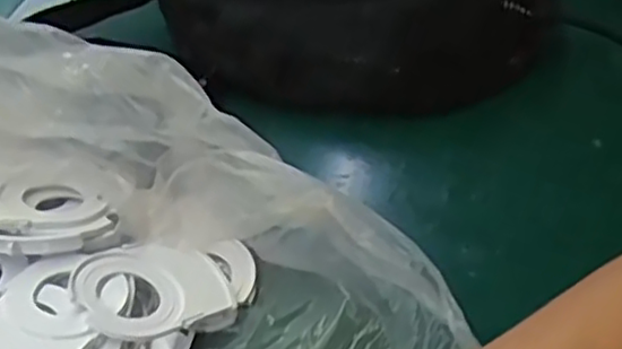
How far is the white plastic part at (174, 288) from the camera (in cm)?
36.2
